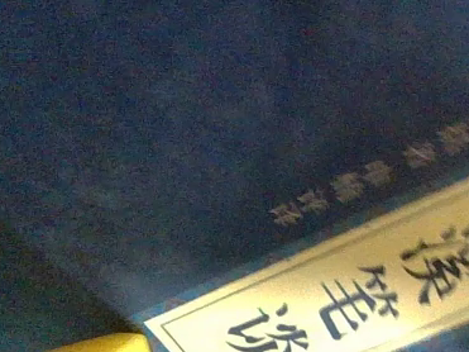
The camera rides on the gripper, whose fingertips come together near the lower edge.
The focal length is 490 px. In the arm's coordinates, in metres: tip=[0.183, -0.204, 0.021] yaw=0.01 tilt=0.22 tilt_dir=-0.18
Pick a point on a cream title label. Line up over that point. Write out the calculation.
Cream title label: at (401, 262)
Where the gripper would land: (313, 348)
Gap right in the image ≈ 0.015 m
Gap up in the image ≈ 0.019 m
Image right, in the arm's axes = (cos(yaw), sin(yaw)) = (cos(0.01), sin(0.01)) = (1.000, 0.010)
Image up, in the arm's axes = (-sin(yaw), cos(yaw)) = (-0.010, 1.000)
Move = gap right * image right + gap up * image up = 0.015 * (1.000, 0.010) + 0.019 * (-0.010, 1.000) = (0.015, 0.019) m
Goal = tip + move = (0.183, -0.204) + (0.015, 0.019) = (0.198, -0.185) m
Length of the move = sqrt(0.015^2 + 0.019^2) = 0.024 m
Lined up before the move (within 0.02 m)? 0.024 >= 0.02, so no
